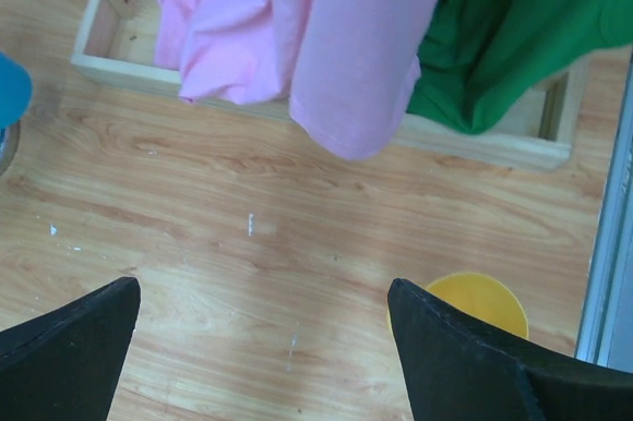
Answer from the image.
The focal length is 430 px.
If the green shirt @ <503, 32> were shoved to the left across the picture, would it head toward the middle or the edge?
the middle
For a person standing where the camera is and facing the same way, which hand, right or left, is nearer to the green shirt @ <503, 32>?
right
